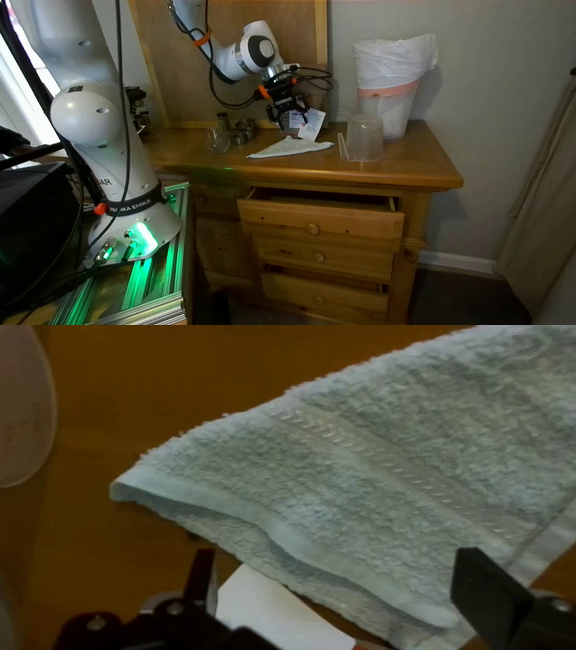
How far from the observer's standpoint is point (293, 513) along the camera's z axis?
248 mm

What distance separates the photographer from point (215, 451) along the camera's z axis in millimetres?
238

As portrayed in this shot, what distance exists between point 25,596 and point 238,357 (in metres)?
0.248

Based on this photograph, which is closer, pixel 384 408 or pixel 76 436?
pixel 384 408

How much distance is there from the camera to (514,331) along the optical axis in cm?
19.8

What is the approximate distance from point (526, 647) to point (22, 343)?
0.269m

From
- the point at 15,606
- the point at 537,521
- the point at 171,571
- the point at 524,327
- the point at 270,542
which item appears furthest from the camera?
the point at 15,606

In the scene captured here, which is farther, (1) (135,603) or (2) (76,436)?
(1) (135,603)

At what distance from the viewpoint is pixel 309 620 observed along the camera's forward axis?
254 mm

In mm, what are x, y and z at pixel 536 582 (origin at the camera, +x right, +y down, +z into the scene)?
(127, 49, 235)

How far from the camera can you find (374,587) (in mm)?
248

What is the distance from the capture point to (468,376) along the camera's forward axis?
0.680 ft

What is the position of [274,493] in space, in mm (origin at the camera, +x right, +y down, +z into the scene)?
(-8, 4, 244)

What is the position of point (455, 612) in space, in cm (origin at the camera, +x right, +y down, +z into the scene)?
(9.0, 6.7, 24.2)

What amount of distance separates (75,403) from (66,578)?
12.9 cm

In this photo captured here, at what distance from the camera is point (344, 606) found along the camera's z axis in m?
0.254

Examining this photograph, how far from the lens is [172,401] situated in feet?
0.799

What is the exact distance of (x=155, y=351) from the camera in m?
0.236

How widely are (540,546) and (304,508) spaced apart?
0.118 m

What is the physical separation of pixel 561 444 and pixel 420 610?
105mm

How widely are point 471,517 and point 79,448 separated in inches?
8.95

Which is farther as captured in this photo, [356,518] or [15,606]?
[15,606]

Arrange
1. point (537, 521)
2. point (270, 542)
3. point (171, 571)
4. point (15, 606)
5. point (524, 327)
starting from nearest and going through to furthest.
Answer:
point (524, 327) → point (537, 521) → point (270, 542) → point (171, 571) → point (15, 606)
